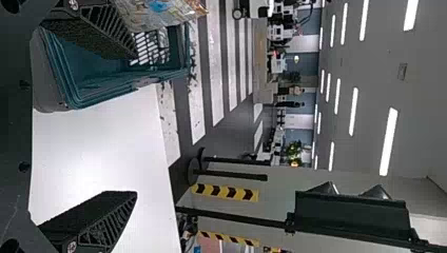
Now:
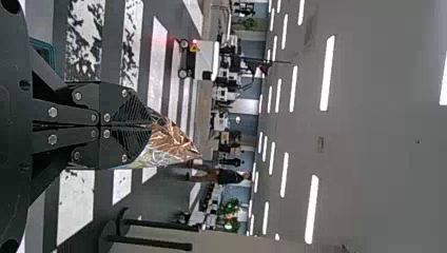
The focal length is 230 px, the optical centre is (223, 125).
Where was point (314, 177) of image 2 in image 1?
[392, 110]
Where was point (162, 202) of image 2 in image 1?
[231, 144]
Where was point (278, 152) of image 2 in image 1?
[345, 89]
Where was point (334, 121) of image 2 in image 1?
[424, 41]
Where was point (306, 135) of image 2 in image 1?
[381, 64]
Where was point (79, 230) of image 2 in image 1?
[172, 164]
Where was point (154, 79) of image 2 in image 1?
[211, 24]
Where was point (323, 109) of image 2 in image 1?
[407, 28]
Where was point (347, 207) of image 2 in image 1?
[436, 137]
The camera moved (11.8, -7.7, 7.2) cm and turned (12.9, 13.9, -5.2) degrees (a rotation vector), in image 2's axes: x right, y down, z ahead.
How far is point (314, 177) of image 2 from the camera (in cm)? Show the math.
In image 1: (392, 110)
Lens distortion: small
Corrected for the turn = (392, 110) rotated by (-12.9, -13.9, 5.2) degrees = (318, 172)
Parallax in y = 172 - 177 = -5 px, too small to triangulate
Depth: about 403.4 cm
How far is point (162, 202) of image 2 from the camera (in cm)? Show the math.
In image 1: (231, 144)
Lens distortion: small
Corrected for the turn = (231, 144) rotated by (-12.9, -13.9, 5.2) degrees = (169, 197)
Parallax in x = 169 - 162 = 7 px, too small to triangulate
Depth: about 419.2 cm
